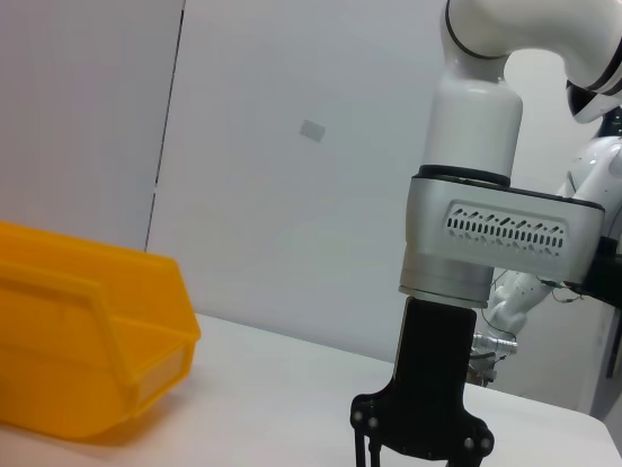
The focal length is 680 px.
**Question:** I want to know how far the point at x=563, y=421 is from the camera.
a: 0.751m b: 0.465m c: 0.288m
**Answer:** a

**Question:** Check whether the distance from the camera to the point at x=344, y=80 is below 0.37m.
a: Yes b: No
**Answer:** b

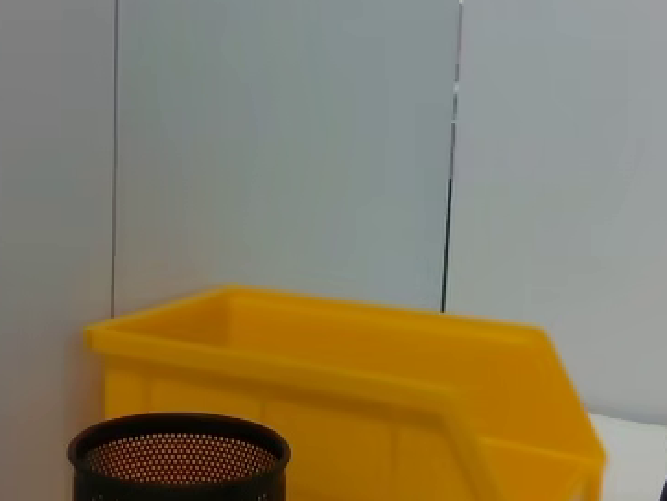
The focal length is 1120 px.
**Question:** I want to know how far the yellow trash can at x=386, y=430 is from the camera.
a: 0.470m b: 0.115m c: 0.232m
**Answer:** a

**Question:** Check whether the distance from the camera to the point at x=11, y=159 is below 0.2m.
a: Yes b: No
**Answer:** b

